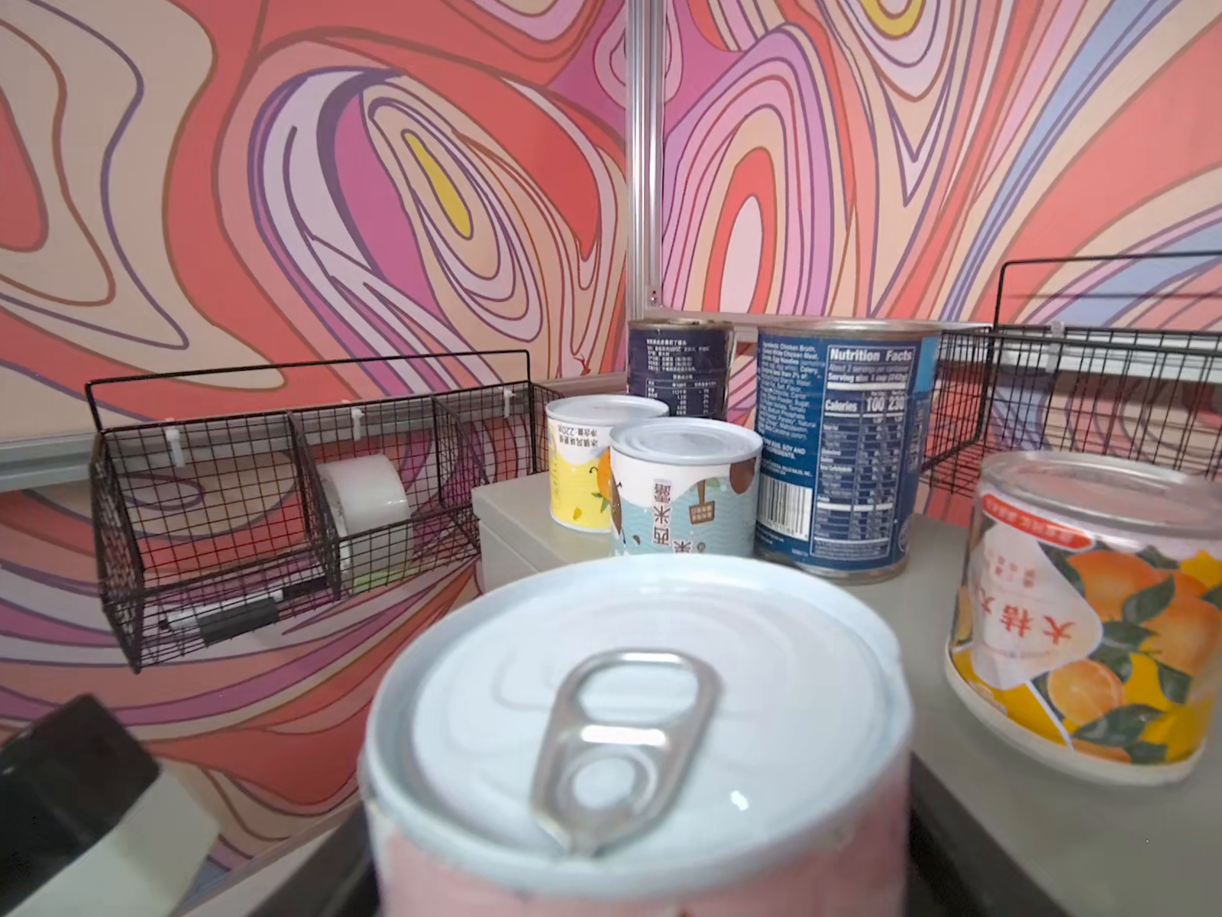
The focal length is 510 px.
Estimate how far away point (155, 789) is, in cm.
11.5
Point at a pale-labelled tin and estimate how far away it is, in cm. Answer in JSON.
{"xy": [580, 418], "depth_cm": 28.4}
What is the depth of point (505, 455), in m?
0.61
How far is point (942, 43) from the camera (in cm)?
44.1
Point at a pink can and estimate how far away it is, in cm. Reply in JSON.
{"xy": [636, 746], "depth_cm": 6.5}
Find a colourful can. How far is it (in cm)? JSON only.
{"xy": [1114, 555], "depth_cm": 13.1}
